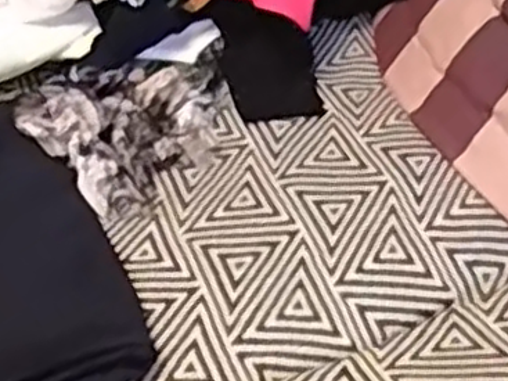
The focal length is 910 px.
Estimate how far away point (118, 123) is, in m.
0.951
